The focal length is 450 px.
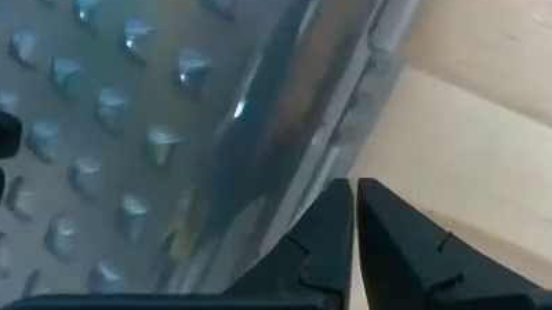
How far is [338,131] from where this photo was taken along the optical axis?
0.469ft

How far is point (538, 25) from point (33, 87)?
0.146 m

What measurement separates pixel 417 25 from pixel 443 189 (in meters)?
0.050

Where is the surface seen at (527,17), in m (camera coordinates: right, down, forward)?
(0.070, -0.038, 0.117)

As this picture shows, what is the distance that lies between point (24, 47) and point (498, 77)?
0.140 meters

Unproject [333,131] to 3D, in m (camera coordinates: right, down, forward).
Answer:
(0.019, -0.008, 0.143)

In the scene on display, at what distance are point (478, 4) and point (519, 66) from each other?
22 mm

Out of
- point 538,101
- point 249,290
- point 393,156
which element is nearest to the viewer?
point 249,290

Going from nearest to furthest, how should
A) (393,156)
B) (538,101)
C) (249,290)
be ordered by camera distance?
(249,290) < (538,101) < (393,156)

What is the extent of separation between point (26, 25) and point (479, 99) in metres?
0.136

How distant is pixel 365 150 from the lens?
0.142 metres

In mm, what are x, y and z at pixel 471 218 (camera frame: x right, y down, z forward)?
(57, 19, 128)

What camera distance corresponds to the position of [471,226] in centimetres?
12.8

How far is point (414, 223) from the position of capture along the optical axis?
0.078 m

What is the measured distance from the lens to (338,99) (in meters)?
0.140

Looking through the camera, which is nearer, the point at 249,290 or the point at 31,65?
the point at 249,290

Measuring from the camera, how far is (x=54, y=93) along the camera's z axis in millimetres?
136

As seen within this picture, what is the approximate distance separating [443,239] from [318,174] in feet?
0.247

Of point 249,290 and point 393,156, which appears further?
point 393,156

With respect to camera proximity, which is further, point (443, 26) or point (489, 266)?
point (443, 26)

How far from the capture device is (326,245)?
0.233ft

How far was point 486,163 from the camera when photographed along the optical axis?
0.125 metres

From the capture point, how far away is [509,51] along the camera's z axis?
120 millimetres
